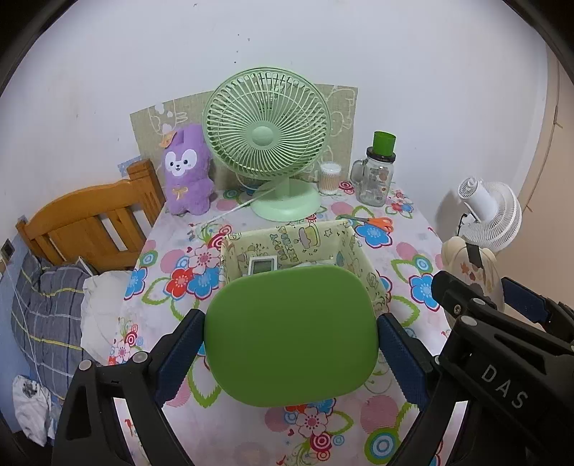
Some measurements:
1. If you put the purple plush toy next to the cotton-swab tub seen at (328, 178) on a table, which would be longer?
the purple plush toy
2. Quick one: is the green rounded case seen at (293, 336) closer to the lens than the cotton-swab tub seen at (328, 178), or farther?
closer
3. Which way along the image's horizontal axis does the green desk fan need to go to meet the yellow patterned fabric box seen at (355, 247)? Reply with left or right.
right
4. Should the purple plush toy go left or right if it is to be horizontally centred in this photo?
right
